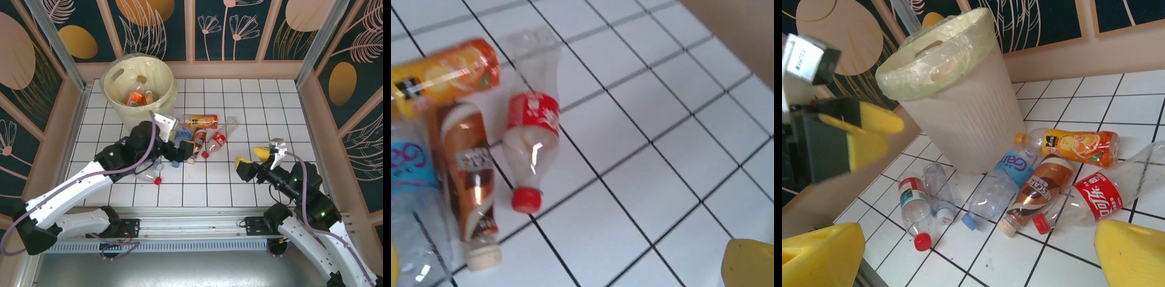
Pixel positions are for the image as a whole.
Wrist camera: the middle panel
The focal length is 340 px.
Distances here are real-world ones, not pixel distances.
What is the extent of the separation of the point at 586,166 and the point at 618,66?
0.190m

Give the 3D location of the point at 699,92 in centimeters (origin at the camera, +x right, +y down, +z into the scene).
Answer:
(18.7, -8.3, 55.2)

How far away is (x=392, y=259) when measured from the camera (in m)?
0.089

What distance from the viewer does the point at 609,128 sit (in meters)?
0.458

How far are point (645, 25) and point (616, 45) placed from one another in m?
0.089

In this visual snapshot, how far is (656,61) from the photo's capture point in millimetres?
558

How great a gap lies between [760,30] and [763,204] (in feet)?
1.138

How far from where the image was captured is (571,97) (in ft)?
1.516

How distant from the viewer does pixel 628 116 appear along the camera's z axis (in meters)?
0.481

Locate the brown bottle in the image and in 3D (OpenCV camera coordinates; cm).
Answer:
(468, 176), at (-10.8, 3.1, 30.9)

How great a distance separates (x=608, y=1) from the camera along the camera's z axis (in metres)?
0.594

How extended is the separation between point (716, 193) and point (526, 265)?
0.273 m

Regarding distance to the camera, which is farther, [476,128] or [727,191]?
[727,191]

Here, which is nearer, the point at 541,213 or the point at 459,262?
the point at 459,262

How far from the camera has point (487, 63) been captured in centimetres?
37.4

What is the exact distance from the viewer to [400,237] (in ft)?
0.913

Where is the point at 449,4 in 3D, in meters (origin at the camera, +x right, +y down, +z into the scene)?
(-0.198, -0.207, 0.473)

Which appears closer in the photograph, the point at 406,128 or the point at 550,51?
the point at 406,128
